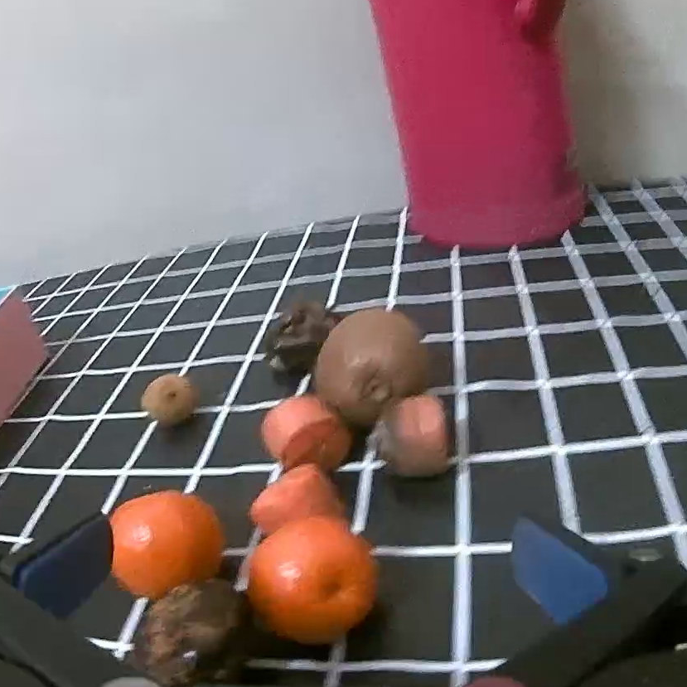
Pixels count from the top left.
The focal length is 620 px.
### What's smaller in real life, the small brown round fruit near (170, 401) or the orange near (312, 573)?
the small brown round fruit

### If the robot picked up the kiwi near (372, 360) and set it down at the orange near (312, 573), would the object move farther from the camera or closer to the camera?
closer

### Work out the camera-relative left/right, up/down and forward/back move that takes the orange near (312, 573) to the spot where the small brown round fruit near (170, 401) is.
left 7.1 cm, up 4.3 cm, forward 12.9 cm

